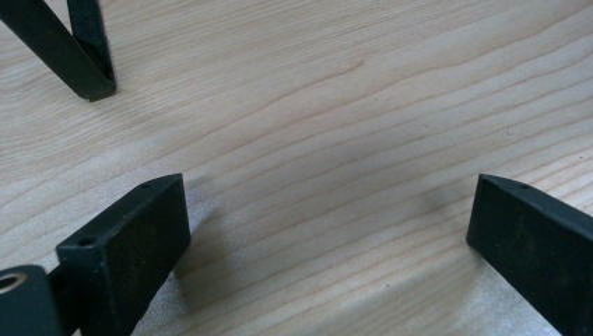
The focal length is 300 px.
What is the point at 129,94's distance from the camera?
132mm

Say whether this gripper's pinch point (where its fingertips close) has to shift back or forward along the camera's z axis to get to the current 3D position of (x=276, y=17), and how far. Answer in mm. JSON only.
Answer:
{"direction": "forward", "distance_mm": 41}

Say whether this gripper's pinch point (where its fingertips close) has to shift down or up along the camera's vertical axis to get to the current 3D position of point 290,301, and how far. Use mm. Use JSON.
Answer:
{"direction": "down", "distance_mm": 38}

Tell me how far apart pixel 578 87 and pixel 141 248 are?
192 mm

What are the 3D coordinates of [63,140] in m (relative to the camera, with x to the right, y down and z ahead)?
(-0.095, -0.011, 0.122)

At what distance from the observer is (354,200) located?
0.12 m

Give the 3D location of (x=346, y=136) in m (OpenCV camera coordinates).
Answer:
(0.020, -0.013, 0.124)

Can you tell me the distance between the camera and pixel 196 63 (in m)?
0.14

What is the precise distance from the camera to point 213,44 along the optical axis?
147mm

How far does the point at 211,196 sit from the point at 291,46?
0.08 meters

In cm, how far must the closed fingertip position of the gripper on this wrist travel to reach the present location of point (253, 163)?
2.8

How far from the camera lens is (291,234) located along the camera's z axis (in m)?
0.11

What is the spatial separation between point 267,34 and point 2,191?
129 mm

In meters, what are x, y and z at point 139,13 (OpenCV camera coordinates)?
(-0.082, -0.080, 0.156)

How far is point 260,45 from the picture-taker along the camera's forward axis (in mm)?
147

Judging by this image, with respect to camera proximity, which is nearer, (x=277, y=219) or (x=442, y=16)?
(x=277, y=219)

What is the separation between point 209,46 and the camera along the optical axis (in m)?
0.15

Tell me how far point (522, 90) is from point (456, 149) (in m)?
0.05

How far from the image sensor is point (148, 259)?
0.07 metres

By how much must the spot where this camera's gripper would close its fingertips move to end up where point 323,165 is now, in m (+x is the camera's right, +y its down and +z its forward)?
(0.001, -0.008, 0.005)

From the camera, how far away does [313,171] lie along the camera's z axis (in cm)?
11.8
